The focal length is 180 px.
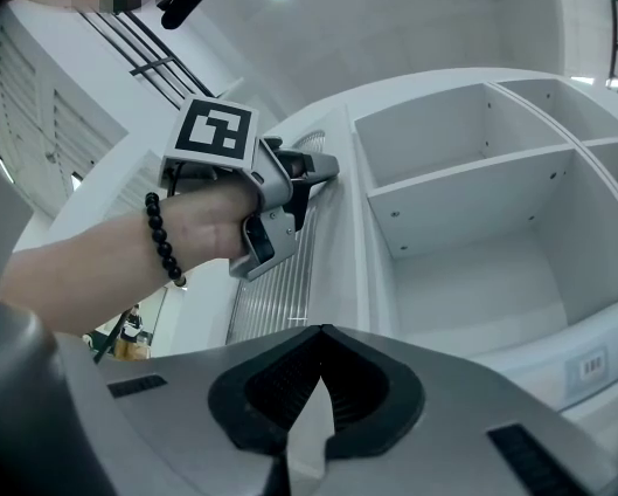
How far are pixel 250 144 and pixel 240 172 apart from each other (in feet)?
0.081

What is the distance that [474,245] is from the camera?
316 millimetres

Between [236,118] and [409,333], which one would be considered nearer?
[236,118]

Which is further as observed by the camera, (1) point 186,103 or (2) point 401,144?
(2) point 401,144

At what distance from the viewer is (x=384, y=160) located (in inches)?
19.71

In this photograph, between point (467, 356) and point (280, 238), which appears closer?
point (280, 238)

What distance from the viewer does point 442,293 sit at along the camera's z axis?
329 millimetres

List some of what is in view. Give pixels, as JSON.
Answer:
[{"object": "ribbed panel", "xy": [277, 287]}]

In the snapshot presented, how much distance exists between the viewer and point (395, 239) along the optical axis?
0.342 metres

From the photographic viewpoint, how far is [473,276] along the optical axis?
0.297 meters

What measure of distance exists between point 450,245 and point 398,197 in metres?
0.216

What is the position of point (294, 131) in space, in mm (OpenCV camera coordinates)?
(-139, -1060, 1429)

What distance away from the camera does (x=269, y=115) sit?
3938 mm

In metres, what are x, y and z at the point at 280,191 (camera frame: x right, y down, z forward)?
(-0.023, -0.047, 0.141)

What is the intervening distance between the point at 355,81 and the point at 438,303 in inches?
191.06

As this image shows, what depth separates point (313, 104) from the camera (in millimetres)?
1675

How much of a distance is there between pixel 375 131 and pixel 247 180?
47.5 cm

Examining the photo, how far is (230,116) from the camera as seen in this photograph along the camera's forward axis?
0.376 feet
